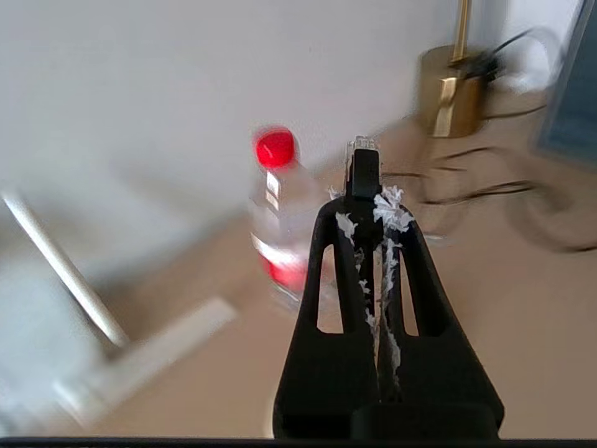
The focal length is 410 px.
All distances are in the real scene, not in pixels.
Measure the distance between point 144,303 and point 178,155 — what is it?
0.187 m

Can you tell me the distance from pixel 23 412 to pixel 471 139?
666 millimetres

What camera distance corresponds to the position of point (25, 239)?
0.420 meters

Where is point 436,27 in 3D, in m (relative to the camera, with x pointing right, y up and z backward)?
(0.226, 0.322, -0.646)

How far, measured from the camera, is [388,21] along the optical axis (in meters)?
0.577

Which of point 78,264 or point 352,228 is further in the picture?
point 78,264

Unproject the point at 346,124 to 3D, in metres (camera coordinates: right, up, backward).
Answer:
(0.076, 0.155, -0.625)

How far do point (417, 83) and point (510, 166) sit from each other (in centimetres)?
22.0

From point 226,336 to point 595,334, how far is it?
0.384 meters

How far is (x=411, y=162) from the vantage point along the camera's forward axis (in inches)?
24.06

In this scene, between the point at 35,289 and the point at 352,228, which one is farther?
the point at 35,289

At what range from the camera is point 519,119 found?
0.642 meters

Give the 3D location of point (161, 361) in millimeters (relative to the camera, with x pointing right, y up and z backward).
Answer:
(-146, -148, -442)

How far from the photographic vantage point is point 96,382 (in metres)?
0.438

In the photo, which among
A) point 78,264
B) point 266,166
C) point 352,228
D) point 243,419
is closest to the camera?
point 352,228

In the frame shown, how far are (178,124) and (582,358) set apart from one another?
0.480 m

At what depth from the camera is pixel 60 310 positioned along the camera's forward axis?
1.576 ft

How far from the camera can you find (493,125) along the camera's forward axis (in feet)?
2.109

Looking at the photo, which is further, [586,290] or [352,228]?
[586,290]

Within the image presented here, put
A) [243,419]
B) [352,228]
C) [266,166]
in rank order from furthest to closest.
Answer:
[243,419] > [266,166] > [352,228]

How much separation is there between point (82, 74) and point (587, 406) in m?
0.542

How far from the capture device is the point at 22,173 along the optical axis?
39.0 cm

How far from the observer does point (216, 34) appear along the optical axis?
43.7cm
